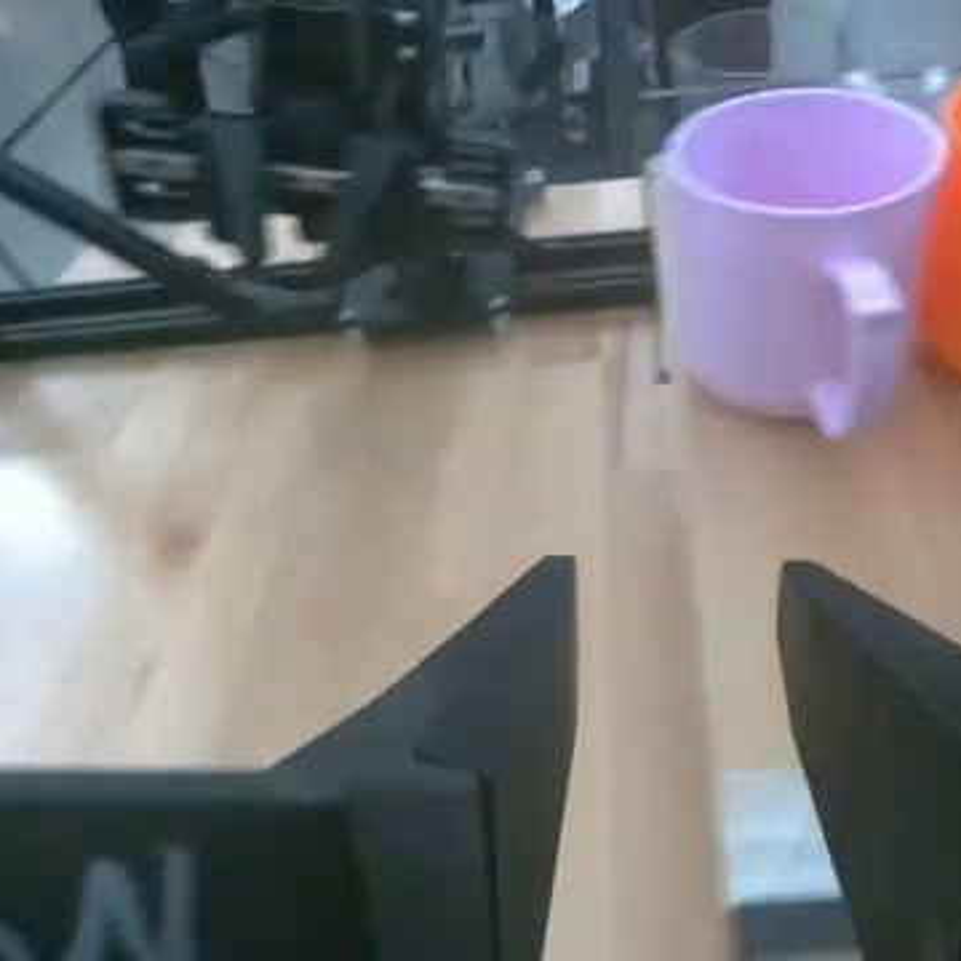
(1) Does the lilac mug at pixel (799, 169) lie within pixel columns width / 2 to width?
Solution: yes
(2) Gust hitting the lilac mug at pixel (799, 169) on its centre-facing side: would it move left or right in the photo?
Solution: right
